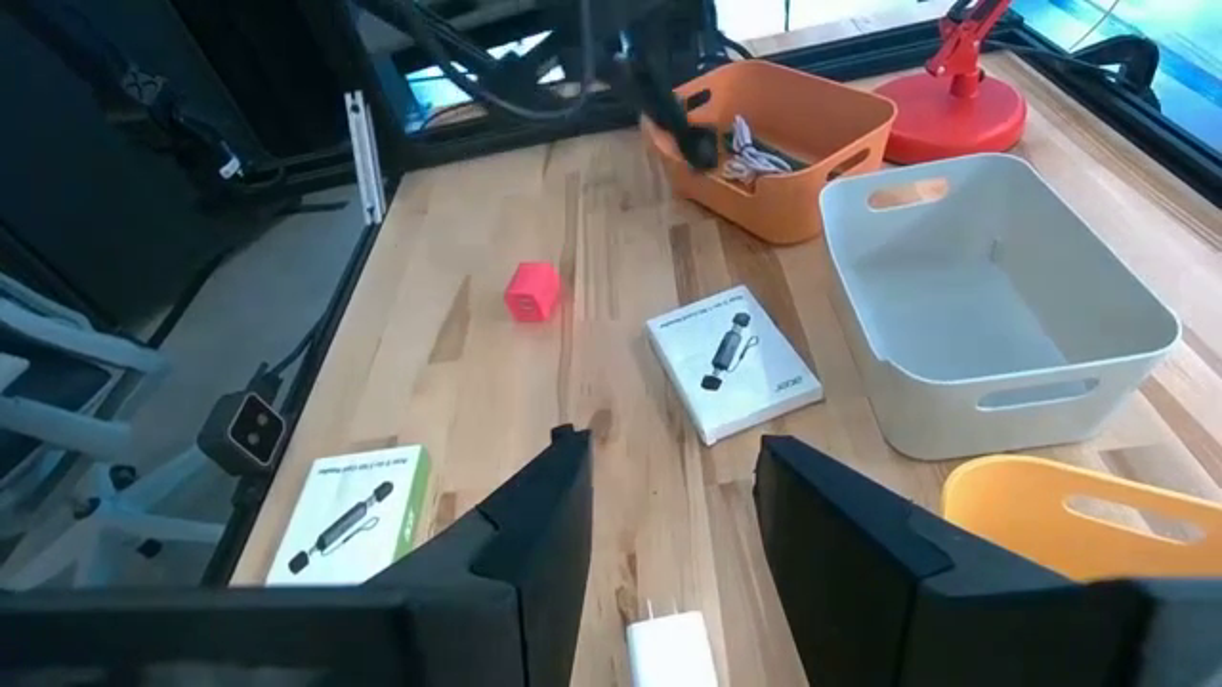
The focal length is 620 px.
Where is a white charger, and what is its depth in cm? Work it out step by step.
Pixel: (669, 640)
Edges: (631, 658), (709, 648)
Span in pixels = sqrt((709 - 631)**2 + (658 - 648)**2) = 79 px
Real span ~ 3.6 cm
Depth = focal length * real span / span in pixels = 620 * 3.6 / 79 = 28.3 cm
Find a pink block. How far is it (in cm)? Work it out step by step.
Pixel: (531, 292)
Edges: (520, 319), (547, 264)
Span in pixels = sqrt((547 - 520)**2 + (319 - 264)**2) = 61 px
Real span ~ 5.0 cm
Depth = focal length * real span / span in pixels = 620 * 5.0 / 61 = 50.8 cm
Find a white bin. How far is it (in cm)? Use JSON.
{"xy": [1007, 327], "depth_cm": 41.0}
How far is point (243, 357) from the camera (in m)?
1.959
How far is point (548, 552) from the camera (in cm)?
6.8
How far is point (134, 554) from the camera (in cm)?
141.3
